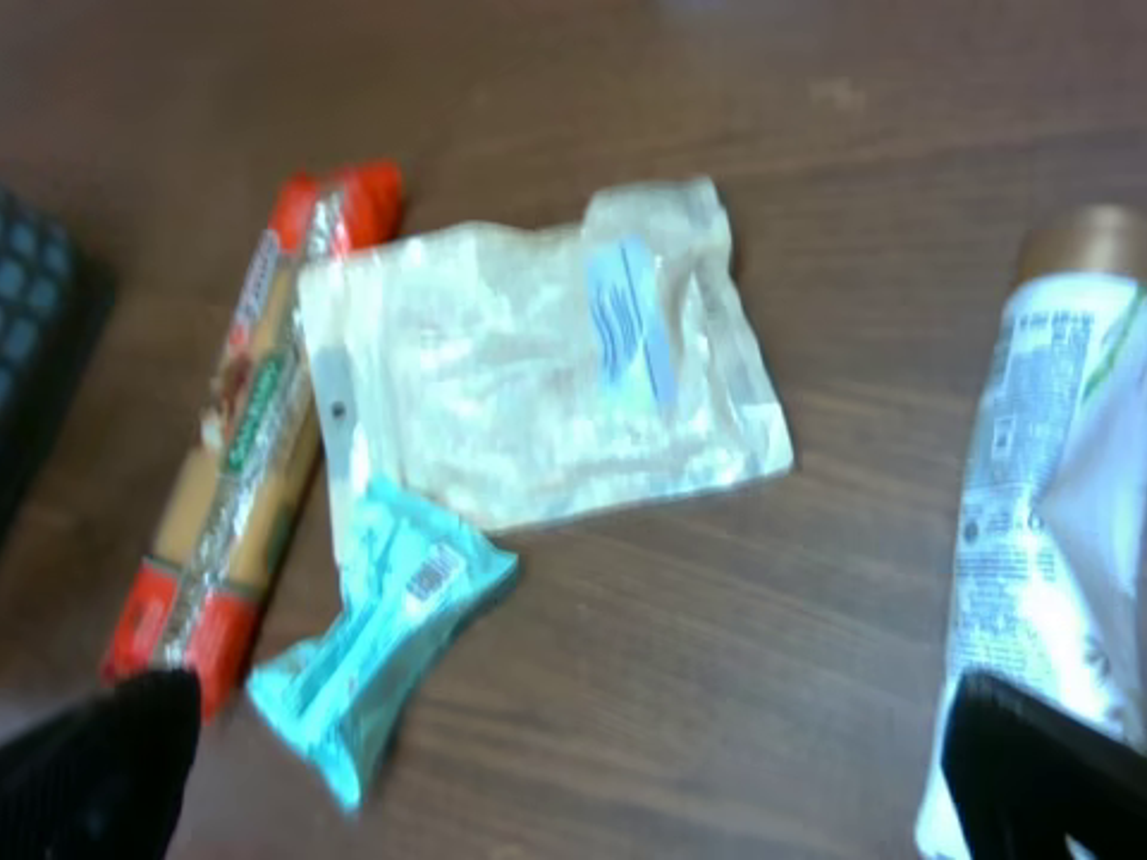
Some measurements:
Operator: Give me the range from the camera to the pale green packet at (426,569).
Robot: 336mm.
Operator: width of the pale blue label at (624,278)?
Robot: 29mm.
